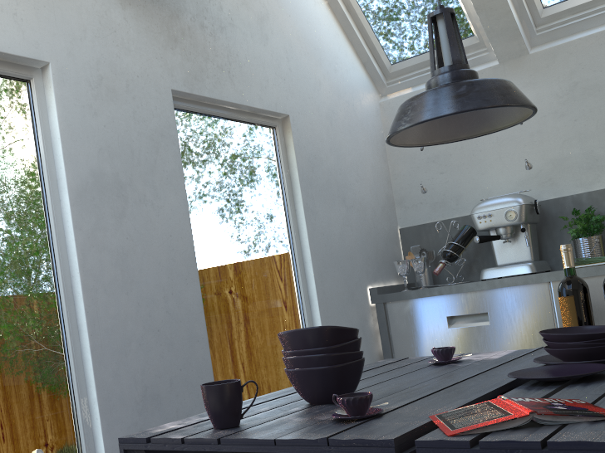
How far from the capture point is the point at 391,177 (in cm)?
515

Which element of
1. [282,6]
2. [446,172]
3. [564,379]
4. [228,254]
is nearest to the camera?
[564,379]

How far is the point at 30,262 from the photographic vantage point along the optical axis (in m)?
2.63

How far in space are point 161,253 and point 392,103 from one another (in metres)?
2.57

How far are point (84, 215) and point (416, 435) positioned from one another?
1.77m

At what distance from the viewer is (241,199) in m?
3.79

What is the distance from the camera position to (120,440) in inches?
69.5

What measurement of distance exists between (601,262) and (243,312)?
1862 mm

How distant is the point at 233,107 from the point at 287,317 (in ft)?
3.77

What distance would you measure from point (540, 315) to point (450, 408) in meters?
2.62

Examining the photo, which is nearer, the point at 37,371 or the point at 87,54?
the point at 37,371

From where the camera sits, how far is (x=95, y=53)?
3.00 metres

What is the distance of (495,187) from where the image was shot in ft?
15.7

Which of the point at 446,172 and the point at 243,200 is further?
the point at 446,172

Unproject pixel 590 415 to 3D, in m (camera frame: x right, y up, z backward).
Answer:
(0.50, -0.34, -1.34)

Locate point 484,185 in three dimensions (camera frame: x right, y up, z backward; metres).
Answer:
(1.13, 0.25, -4.82)

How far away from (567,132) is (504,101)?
2.68m

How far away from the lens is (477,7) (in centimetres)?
455

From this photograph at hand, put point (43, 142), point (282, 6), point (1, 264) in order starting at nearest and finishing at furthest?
1. point (1, 264)
2. point (43, 142)
3. point (282, 6)

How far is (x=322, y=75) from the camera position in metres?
4.60

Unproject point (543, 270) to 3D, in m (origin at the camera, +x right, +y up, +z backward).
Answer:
(1.36, -0.26, -4.37)

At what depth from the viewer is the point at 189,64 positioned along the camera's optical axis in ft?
11.6

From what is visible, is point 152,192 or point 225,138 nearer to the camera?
point 152,192
